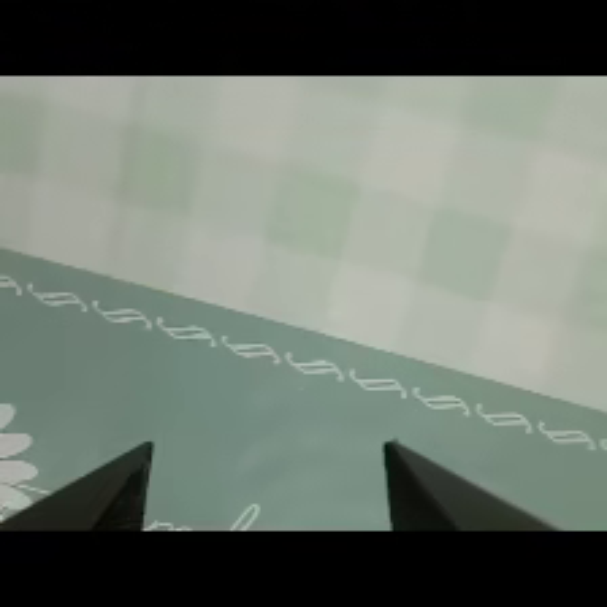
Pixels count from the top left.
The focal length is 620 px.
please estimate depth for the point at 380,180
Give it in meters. It's about 0.321 meters away.
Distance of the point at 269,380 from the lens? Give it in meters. Somewhere near 0.354 meters.
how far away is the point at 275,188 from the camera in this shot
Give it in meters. Depth: 0.324 meters.
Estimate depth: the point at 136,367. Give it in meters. About 0.353 meters from the camera.
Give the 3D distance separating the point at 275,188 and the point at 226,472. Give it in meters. It's about 0.167 meters.
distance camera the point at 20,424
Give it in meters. Somewhere near 0.365 meters.
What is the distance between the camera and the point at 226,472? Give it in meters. Depth: 0.369 meters.
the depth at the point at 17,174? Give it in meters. Depth: 0.327 meters.
